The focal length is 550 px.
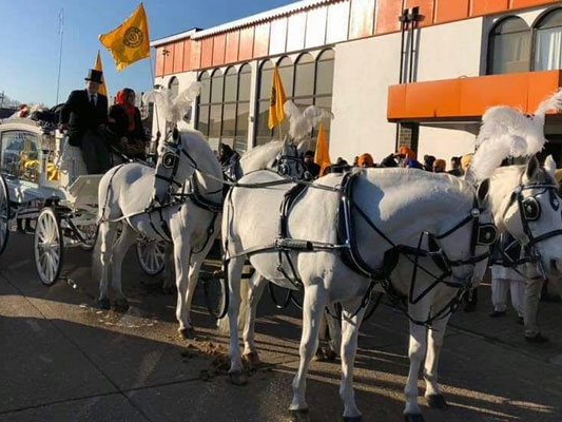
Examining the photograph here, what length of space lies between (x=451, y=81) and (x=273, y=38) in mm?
9184

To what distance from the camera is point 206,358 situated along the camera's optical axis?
5.21 meters

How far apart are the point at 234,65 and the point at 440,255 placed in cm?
1967

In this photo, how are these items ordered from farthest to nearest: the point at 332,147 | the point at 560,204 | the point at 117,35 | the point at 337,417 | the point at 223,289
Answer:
1. the point at 332,147
2. the point at 117,35
3. the point at 223,289
4. the point at 337,417
5. the point at 560,204

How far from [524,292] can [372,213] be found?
13.0 ft

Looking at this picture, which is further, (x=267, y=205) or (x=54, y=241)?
(x=54, y=241)

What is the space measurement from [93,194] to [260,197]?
405 cm

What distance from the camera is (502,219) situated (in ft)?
12.1

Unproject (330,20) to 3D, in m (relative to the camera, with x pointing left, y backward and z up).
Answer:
(-1.56, -17.57, 6.02)

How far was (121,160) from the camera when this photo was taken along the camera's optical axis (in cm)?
833

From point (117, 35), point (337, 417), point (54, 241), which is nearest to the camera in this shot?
point (337, 417)

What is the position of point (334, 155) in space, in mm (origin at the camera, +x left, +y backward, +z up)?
(-1713, -17766, 1769)

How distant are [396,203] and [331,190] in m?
0.45

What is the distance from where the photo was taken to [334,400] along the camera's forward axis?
4414mm

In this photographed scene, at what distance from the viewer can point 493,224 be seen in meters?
3.60

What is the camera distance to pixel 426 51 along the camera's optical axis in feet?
48.7

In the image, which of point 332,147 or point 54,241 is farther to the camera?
point 332,147

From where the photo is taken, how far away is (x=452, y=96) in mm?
12337

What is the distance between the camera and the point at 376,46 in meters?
16.0

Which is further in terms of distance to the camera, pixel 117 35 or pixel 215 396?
pixel 117 35

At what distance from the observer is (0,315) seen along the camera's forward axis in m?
6.10

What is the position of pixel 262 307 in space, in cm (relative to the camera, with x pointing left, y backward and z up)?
(25, -725, -126)

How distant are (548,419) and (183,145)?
4085 mm
